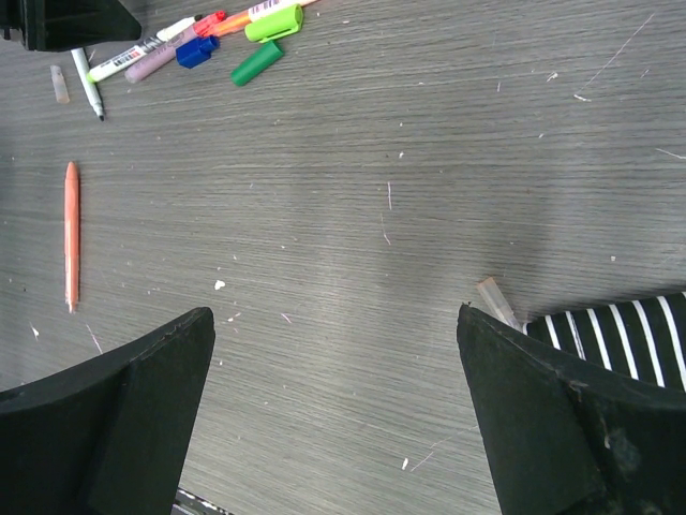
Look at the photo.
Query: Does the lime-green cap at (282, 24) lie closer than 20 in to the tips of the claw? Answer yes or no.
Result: yes
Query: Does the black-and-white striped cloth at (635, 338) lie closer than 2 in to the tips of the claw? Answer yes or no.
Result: no
